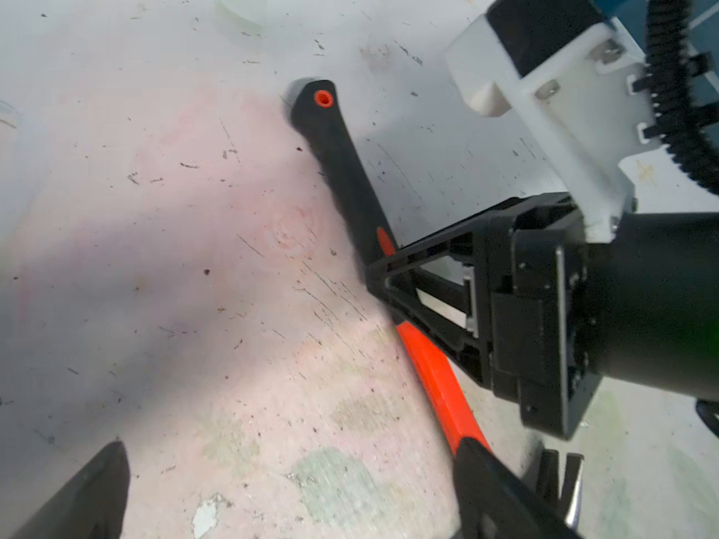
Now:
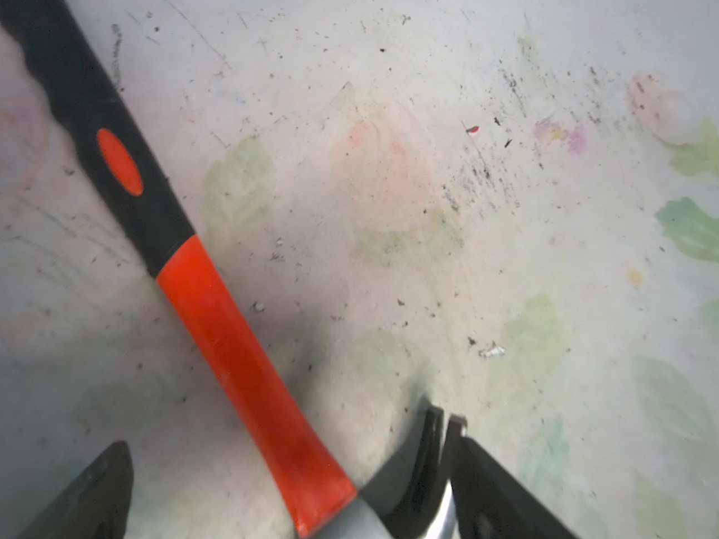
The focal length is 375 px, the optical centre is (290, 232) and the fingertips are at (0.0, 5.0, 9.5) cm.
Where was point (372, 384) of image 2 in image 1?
[509, 431]
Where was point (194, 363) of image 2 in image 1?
[404, 395]
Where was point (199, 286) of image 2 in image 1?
[420, 343]
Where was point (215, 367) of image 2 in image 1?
[430, 397]
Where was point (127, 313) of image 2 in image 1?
[365, 353]
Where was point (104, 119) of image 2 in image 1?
[375, 223]
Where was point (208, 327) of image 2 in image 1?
[428, 370]
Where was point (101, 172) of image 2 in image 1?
[368, 259]
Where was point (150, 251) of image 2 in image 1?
[393, 314]
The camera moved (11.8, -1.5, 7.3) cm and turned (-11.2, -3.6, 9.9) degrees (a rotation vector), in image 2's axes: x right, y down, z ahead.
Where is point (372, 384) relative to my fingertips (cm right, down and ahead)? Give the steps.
Same point in image 1: (509, 431)
Lens distortion: small
Without the rotation = (509, 431) rotated by (11.2, 3.6, -9.9) degrees = (549, 311)
Disparity in x = 549 - 372 = 177 px
Pixels from centre = 549 - 290 = 259 px
Depth = (focal length * move right - pixels from centre * move ahead) / disparity = (375 * 11.8 - 259 * 7.3) / 177 = (4425 - 1890.7) / 177 = 2534.3 / 177 = 14.3 cm
Right of the camera: about 3.2 cm
Down from the camera: about 5.4 cm
Offset = (right, down, depth) - fingertips = (3.2, 5.4, 14.3) - (0.0, 5.0, 9.5) = (3.2, 0.4, 4.8) cm
Between the fingers? no
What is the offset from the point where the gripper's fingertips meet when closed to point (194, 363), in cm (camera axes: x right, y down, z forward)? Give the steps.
Same point in image 1: (404, 395)
Lens distortion: small
Without the rotation = (404, 395) rotated by (11.2, 3.6, -9.9) degrees = (442, 294)
Disparity in x = 442 - 194 = 248 px
Pixels from centre = 442 - 290 = 152 px
Depth = (focal length * move right - pixels from centre * move ahead) / disparity = (375 * 11.8 - 152 * 7.3) / 248 = (4425 - 1109.6) / 248 = 3315.4 / 248 = 13.4 cm
Right of the camera: about -3.4 cm
Down from the camera: about 4.3 cm
Offset = (right, down, depth) - fingertips = (-3.4, 4.3, 13.4) - (0.0, 5.0, 9.5) = (-3.4, -0.7, 3.9) cm
Between the fingers? no
